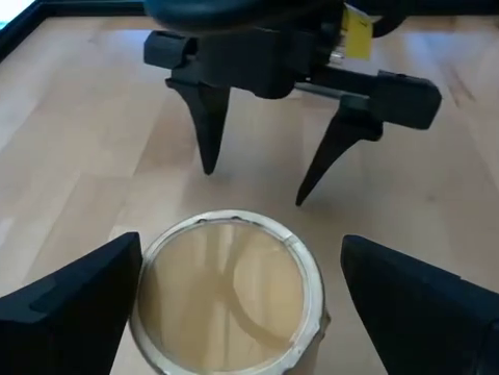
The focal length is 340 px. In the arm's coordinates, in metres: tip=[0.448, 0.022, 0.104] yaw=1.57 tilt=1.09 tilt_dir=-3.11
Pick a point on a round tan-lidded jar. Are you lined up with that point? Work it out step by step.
Round tan-lidded jar: pixel (230, 316)
Where the gripper would land if lowered vertically: (230, 249)
Gap right in the picture ≈ -0.002 m
Gap up in the picture ≈ -0.021 m
Picture right, in the arm's axes = (cos(yaw), sin(yaw)) = (cos(1.57), sin(1.57)) = (0.001, 1.000)
Picture up, in the arm's axes = (-sin(yaw), cos(yaw)) = (-1.000, 0.001)
Move = gap right × picture right + gap up × picture up = -0.002 × (0.001, 1.000) + (-0.021) × (-1.000, 0.001) = (0.021, -0.002) m
Goal = tip + move = (0.448, 0.022) + (0.021, -0.002) = (0.469, 0.020) m
Distance to move = √(0.021² + (-0.002)²) = 0.021 m
Lined up (within 0.02 m)? 0.021 ≥ 0.02, so no
